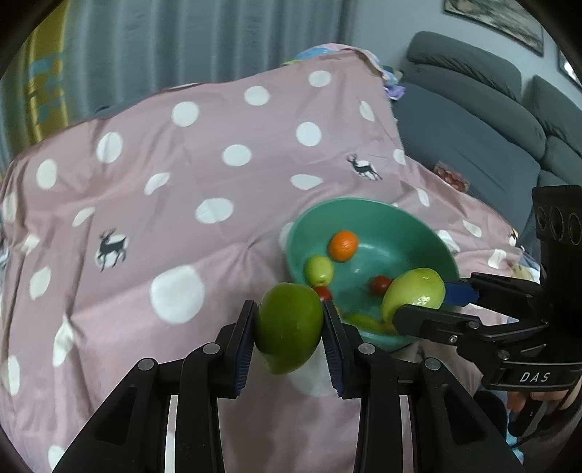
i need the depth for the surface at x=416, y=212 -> The camera is 46 cm from the surface at x=416, y=212.
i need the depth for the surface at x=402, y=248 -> The camera is 31 cm from the surface at x=402, y=248.
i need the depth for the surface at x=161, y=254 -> The camera is 30 cm from the surface at x=161, y=254.
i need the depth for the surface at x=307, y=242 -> The camera is 28 cm from the surface at x=307, y=242.
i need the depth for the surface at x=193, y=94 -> The camera is 44 cm from the surface at x=193, y=94.
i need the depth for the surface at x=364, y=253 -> The camera is 32 cm from the surface at x=364, y=253.
